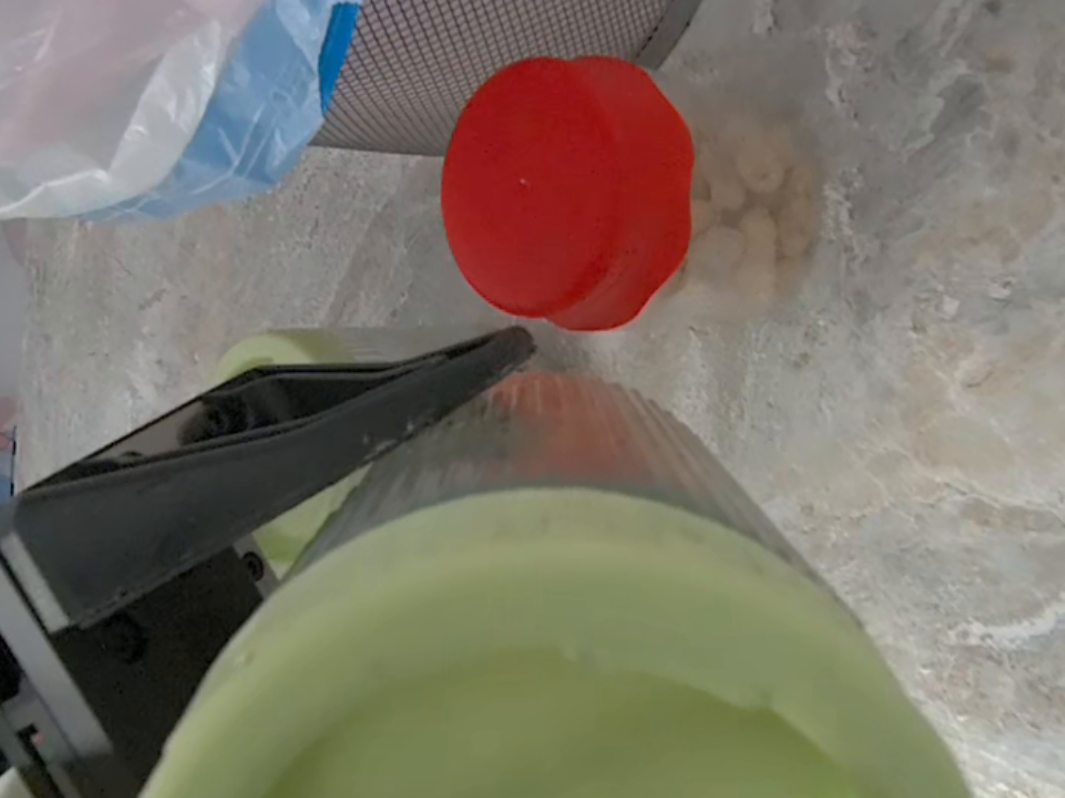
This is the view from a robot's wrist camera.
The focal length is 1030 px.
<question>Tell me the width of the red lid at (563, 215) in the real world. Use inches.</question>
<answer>Approximately 2.8 in.</answer>
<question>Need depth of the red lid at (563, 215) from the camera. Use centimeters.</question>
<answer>Approximately 27.4 cm.</answer>
